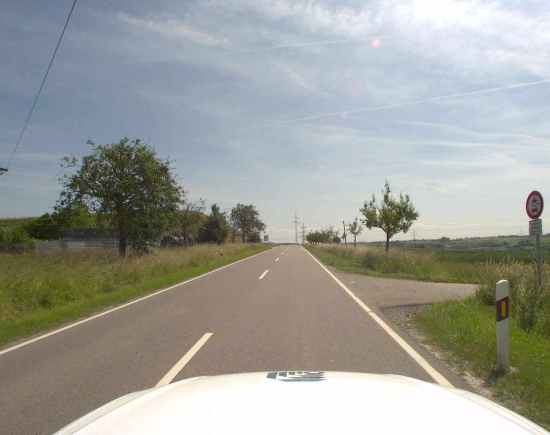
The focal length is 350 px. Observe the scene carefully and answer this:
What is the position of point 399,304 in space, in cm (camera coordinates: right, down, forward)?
(295, 204, 813)

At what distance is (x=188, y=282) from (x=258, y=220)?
5025 centimetres

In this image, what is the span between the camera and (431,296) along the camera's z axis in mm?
9706

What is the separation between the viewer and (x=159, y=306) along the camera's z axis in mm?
8765

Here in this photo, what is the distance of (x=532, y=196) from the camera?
732cm

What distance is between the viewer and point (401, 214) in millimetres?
19760

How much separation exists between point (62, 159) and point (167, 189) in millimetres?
5363

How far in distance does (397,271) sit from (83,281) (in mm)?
12329

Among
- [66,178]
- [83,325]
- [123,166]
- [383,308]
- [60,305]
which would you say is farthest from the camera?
[66,178]

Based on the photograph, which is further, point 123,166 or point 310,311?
point 123,166

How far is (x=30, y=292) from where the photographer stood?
948cm

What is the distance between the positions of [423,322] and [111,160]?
51.7ft

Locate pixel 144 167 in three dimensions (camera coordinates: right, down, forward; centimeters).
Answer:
(-620, -231, 1733)

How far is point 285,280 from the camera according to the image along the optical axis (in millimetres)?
13460

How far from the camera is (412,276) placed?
48.0 feet

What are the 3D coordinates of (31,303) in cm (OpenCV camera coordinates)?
(-619, 218, 924)

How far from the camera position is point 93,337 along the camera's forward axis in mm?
6007

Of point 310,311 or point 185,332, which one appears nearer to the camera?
point 185,332

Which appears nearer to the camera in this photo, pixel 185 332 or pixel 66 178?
pixel 185 332

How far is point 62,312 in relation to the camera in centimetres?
814

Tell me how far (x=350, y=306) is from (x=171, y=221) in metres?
14.6

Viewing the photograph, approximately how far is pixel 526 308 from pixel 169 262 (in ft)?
51.7

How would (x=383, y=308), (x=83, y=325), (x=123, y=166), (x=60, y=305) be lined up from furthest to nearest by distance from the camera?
1. (x=123, y=166)
2. (x=60, y=305)
3. (x=383, y=308)
4. (x=83, y=325)
